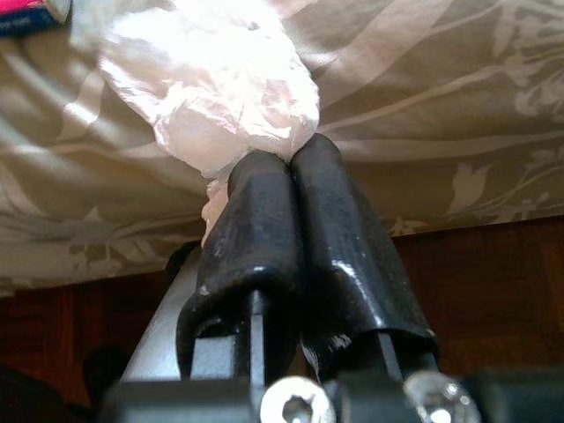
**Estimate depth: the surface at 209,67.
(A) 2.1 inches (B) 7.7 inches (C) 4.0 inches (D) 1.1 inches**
(C) 4.0 inches

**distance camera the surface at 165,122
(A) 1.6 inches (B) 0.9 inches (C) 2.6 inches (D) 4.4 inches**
(D) 4.4 inches

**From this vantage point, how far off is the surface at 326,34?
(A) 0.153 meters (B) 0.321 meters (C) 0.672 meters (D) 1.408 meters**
(A) 0.153 meters

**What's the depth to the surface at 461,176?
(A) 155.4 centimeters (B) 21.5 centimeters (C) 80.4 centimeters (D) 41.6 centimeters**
(B) 21.5 centimeters

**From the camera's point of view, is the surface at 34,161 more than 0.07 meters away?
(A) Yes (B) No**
(A) Yes

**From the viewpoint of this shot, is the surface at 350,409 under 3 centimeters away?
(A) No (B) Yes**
(A) No

